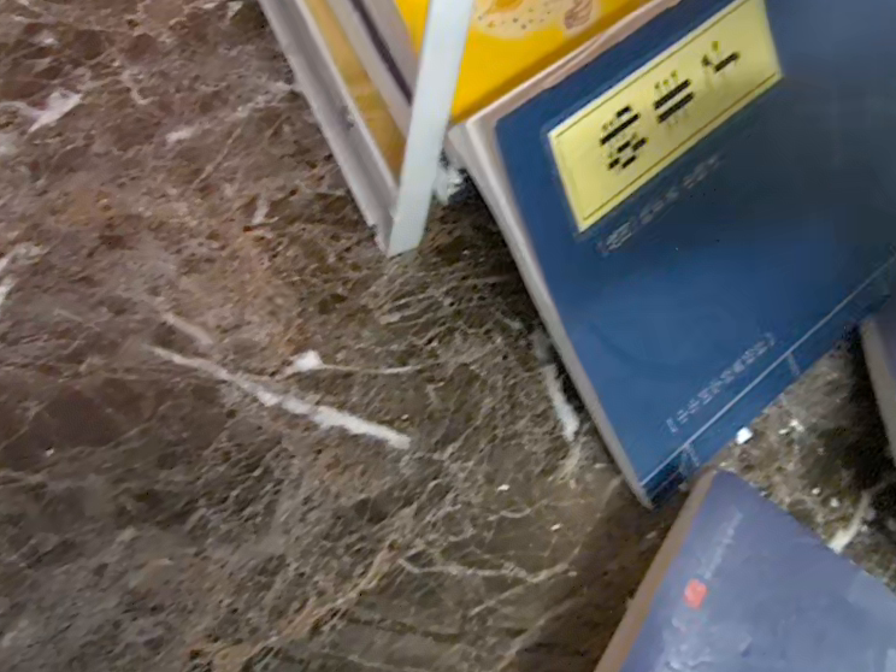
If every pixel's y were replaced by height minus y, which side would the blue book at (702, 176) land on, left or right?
right
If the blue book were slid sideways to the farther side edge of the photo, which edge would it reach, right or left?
left
